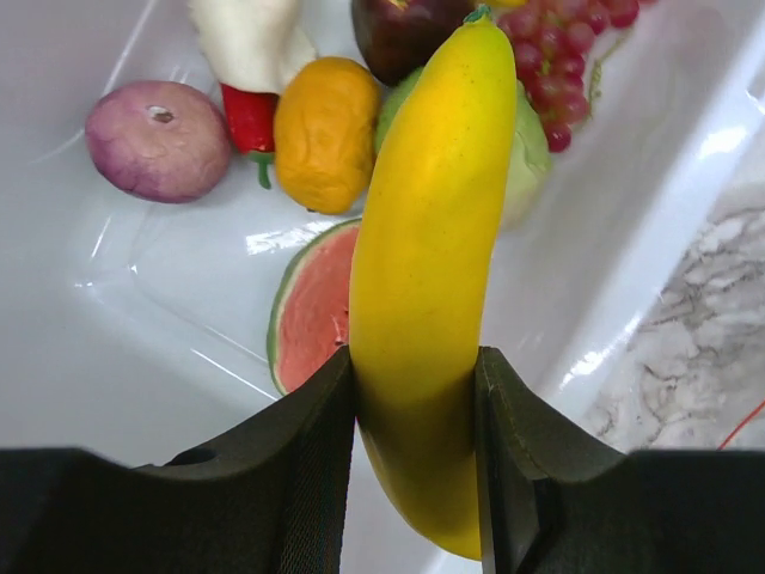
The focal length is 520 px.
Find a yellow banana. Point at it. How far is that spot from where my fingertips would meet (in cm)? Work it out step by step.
Where the fingertips would meet: pixel (418, 358), depth: about 14.9 cm
Yellow banana: pixel (436, 188), depth: about 10.9 cm
Ahead = object depth - fingertip depth = 10.9 - 14.9 = -4.0 cm
Right of the fingertips: about 0.6 cm
Down from the fingertips: about -4.1 cm
Straight-line distance = sqrt(ahead^2 + right^2 + down^2) = sqrt((-4.0)^2 + 0.6^2 + (-4.1)^2) = 5.8 cm
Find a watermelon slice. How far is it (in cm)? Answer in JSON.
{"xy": [306, 334], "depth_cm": 30.2}
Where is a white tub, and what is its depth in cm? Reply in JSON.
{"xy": [102, 289], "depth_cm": 34.7}
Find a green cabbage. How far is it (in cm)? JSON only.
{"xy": [528, 156], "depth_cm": 25.9}
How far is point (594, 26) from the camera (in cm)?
29.2
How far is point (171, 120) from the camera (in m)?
0.292
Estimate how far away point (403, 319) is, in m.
0.115
